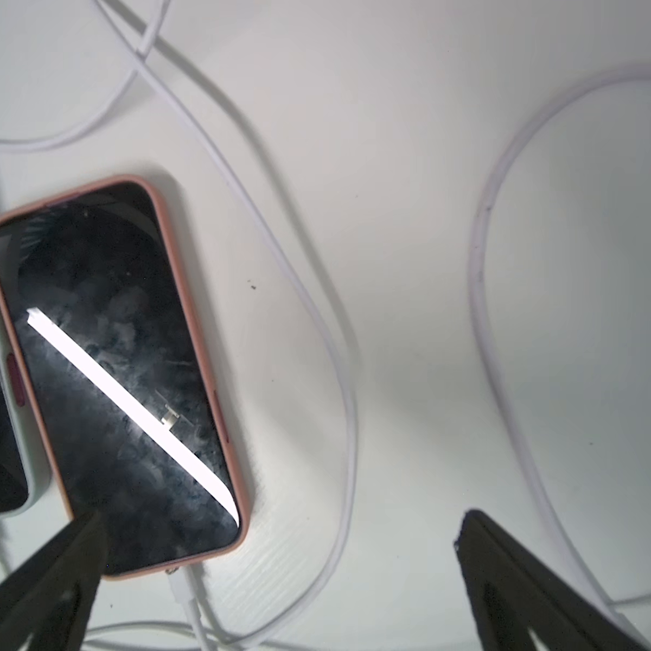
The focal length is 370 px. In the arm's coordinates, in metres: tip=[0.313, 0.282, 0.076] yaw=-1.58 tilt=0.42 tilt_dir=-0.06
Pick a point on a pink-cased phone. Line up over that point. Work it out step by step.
Pink-cased phone: at (117, 371)
Where the gripper would land: (279, 437)
Offset right in the image ≈ -0.067 m
Offset up in the image ≈ 0.028 m
Image right, in the arm's axes = (cos(yaw), sin(yaw)) = (cos(-1.58), sin(-1.58)) = (-0.009, -1.000)
Image up, in the arm's axes = (-sin(yaw), cos(yaw)) = (1.000, -0.009)
Move = offset right * image right + offset up * image up = -0.067 * (-0.009, -1.000) + 0.028 * (1.000, -0.009) = (0.029, 0.067) m
Target = tip + move = (0.313, 0.282) + (0.029, 0.067) = (0.342, 0.349) m
Distance to move = sqrt(0.029^2 + 0.067^2) = 0.073 m
Lined up before the move (within 0.02 m)? 0.073 >= 0.02, so no
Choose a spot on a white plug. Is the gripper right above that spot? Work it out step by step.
White plug: at (181, 593)
Where the gripper would land: (279, 437)
Offset right in the image ≈ -0.042 m
Offset up in the image ≈ -0.063 m
Image right, in the arm's axes = (cos(yaw), sin(yaw)) = (cos(-1.58), sin(-1.58)) = (-0.009, -1.000)
Image up, in the arm's axes = (-sin(yaw), cos(yaw)) = (1.000, -0.009)
Move = offset right * image right + offset up * image up = -0.042 * (-0.009, -1.000) + (-0.063) * (1.000, -0.009) = (-0.063, 0.043) m
Target = tip + move = (0.313, 0.282) + (-0.063, 0.043) = (0.250, 0.325) m
Distance to move = sqrt((-0.063)^2 + 0.043^2) = 0.076 m
Lined up (within 0.02 m)? 0.076 >= 0.02, so no
